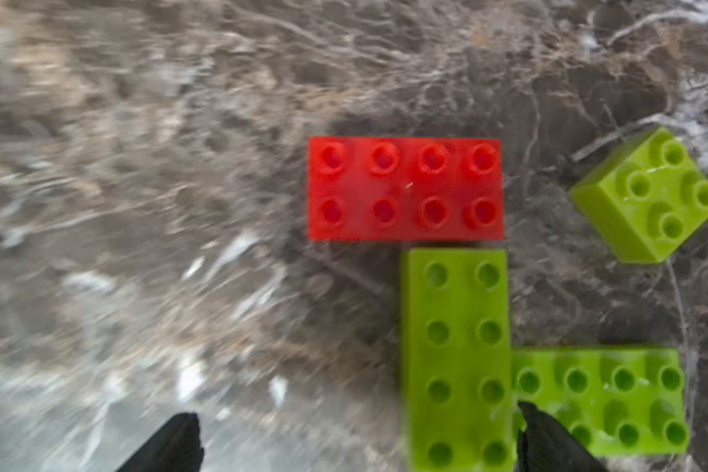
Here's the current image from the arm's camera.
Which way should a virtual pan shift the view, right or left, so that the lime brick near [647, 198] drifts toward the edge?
left
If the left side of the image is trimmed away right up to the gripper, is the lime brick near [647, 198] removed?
no
